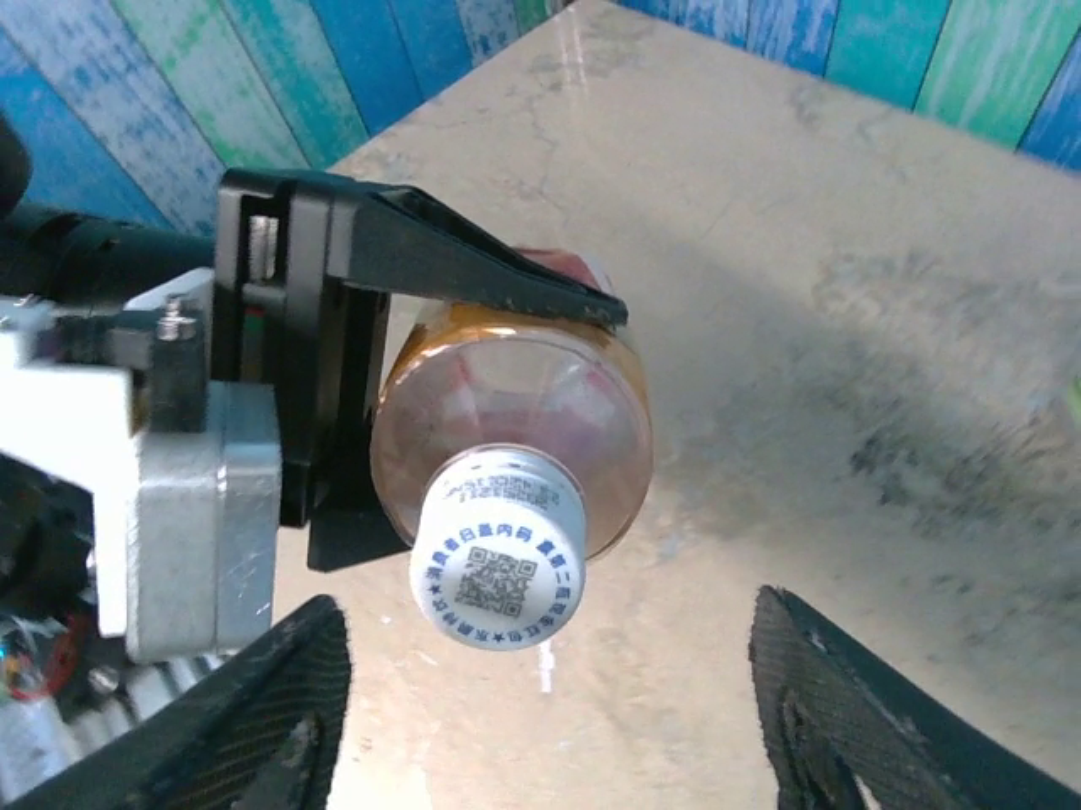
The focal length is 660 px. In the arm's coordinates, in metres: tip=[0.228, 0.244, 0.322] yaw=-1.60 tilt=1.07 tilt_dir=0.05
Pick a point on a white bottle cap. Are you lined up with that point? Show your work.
White bottle cap: at (500, 549)
Going straight down, the gripper lands at: (647, 775)
Offset right in the picture ≈ -0.008 m
Offset up in the picture ≈ 0.014 m
Picture right, in the arm's axes = (cos(yaw), sin(yaw)) = (cos(-1.60), sin(-1.60)) = (-0.029, -1.000)
Picture up, in the arm's axes = (-sin(yaw), cos(yaw)) = (1.000, -0.029)
Move = offset right × picture right + offset up × picture up = -0.008 × (-0.029, -1.000) + 0.014 × (1.000, -0.029) = (0.014, 0.008) m
Target = tip + move = (0.228, 0.244) + (0.014, 0.008) = (0.242, 0.252) m
Distance to move = √(0.014² + 0.008²) = 0.016 m
Lined up (within 0.02 m)? 0.016 < 0.02, so yes
